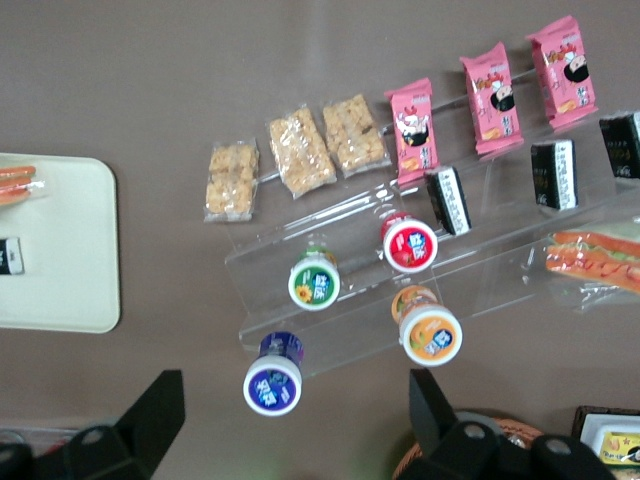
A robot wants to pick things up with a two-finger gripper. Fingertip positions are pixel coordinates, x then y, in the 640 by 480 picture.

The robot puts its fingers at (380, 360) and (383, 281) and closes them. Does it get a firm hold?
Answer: No

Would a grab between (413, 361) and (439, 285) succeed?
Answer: Yes

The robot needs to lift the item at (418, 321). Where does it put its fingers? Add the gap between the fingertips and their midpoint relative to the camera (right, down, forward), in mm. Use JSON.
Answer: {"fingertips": [[391, 344], [458, 305]], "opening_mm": 77, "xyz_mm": [99, 84, 382]}

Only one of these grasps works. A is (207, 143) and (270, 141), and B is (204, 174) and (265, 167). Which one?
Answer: B

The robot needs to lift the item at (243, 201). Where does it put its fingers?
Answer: [[204, 181], [264, 182]]

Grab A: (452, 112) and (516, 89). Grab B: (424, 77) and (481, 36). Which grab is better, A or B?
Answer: A

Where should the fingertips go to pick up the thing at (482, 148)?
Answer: [[457, 123], [513, 80]]

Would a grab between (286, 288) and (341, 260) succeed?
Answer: Yes

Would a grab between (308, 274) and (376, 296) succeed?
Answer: No

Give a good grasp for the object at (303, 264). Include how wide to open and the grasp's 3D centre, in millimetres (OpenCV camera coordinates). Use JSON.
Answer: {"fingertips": [[282, 272], [348, 283]], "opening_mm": 76, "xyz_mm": [-10, 42, 440]}

